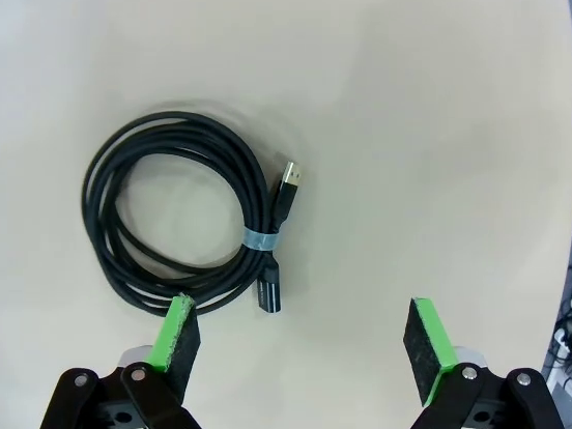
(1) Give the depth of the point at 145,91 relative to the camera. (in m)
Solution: 0.217
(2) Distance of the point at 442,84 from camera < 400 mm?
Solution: Yes
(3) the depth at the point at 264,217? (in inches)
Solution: 8.6
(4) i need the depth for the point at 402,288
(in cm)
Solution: 24.4
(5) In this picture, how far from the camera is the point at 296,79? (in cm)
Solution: 21.6
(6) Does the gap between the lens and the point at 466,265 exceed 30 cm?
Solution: No
